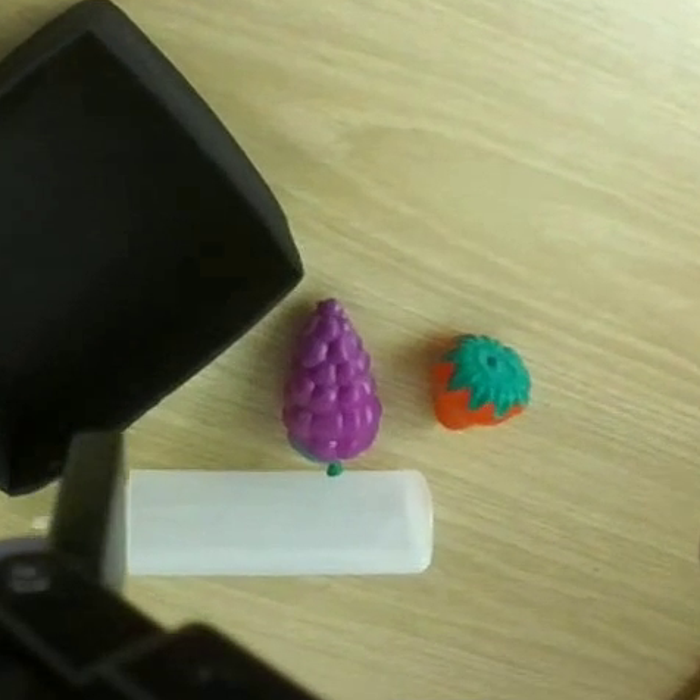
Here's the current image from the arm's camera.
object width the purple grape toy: 0.042 m
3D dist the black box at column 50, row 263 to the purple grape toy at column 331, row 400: 0.142 m
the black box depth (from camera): 0.489 m
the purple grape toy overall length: 0.068 m
